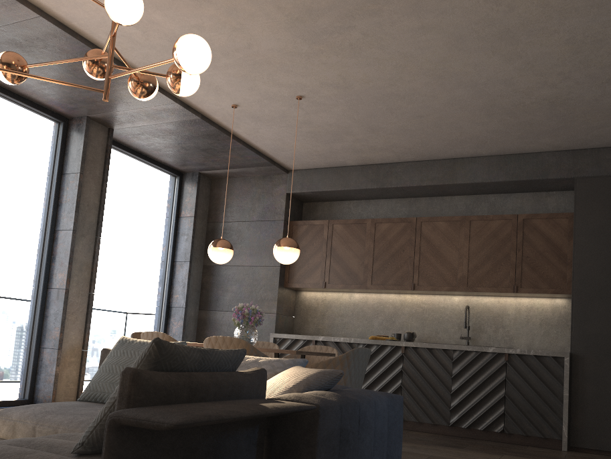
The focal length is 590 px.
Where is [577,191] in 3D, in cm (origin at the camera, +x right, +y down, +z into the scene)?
(279, -38, 607)

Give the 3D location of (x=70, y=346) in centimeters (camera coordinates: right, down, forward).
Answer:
(-239, 119, 597)

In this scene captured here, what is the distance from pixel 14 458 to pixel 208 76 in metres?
4.03

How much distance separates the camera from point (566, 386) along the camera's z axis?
5.62 metres

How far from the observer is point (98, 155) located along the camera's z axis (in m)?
6.44

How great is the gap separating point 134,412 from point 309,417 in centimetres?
85

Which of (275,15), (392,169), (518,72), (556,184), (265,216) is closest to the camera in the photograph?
(275,15)

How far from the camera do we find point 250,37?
457 centimetres

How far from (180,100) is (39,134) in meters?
1.54

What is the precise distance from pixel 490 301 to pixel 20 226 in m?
5.05

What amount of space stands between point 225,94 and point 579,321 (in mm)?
4085

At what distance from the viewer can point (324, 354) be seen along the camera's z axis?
4.98 meters

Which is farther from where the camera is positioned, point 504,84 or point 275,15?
point 504,84

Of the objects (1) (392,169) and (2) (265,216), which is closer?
(1) (392,169)

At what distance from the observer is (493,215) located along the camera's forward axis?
6.56m

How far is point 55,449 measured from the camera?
6.49 ft

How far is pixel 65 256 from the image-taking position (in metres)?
6.01

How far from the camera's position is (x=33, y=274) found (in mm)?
5944

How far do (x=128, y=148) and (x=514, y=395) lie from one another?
203 inches

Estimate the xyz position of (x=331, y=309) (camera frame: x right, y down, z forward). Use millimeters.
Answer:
(337, 1027, 7556)

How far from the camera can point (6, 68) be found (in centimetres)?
357

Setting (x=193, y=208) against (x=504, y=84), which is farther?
(x=193, y=208)

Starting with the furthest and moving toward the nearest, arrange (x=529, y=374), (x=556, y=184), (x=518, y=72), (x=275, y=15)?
(x=556, y=184)
(x=529, y=374)
(x=518, y=72)
(x=275, y=15)
